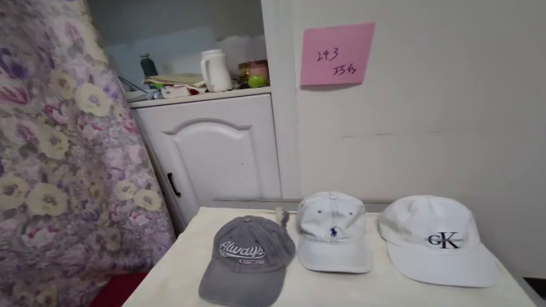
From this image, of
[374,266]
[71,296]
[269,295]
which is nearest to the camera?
[269,295]

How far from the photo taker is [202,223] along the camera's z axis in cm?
69.2

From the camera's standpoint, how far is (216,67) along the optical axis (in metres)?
0.79

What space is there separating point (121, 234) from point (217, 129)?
1.805 ft

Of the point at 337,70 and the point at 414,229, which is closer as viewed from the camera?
the point at 414,229

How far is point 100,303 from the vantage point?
628mm

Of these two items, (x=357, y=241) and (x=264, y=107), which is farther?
(x=264, y=107)

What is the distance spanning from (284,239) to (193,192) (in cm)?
52.4

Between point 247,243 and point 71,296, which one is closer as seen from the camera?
point 247,243

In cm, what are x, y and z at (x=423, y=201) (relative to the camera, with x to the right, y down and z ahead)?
(30.4, 13.2, 57.0)

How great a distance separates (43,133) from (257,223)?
0.54m

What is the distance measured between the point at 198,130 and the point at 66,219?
480 mm

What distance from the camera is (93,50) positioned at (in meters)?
0.68

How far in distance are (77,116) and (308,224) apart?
2.253 ft

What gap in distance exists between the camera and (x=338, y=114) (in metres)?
0.74

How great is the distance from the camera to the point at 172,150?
2.892 ft

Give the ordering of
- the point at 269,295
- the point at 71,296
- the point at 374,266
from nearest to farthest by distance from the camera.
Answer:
1. the point at 269,295
2. the point at 374,266
3. the point at 71,296

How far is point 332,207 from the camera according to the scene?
56.9 cm

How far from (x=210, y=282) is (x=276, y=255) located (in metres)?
0.14

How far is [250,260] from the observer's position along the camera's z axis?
0.46m

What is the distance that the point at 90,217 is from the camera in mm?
647

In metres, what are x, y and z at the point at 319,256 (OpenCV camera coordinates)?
(0.097, 0.276, 0.516)

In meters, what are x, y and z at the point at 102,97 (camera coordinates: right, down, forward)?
(-0.446, -0.191, 0.703)
